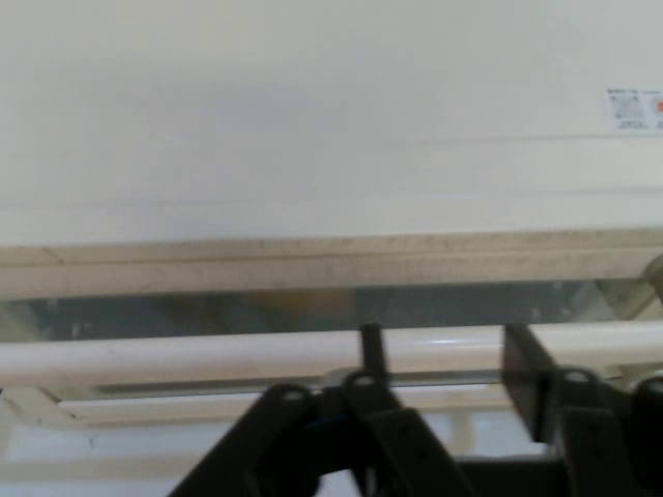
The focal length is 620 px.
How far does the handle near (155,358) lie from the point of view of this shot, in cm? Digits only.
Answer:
27.4
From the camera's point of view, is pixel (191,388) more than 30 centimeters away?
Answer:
yes
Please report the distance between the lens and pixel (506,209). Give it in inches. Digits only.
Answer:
11.7
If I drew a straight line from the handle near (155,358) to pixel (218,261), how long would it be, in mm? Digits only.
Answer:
54
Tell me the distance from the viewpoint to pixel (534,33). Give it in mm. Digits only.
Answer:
352
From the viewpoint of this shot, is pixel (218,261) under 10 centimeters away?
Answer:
no
